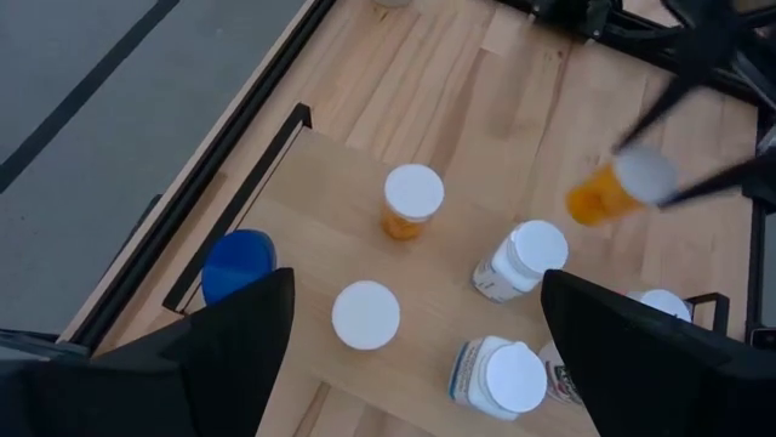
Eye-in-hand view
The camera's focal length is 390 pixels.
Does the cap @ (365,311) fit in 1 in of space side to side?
no
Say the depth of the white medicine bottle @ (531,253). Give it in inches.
11.0 in
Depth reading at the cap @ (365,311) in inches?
10.2 in
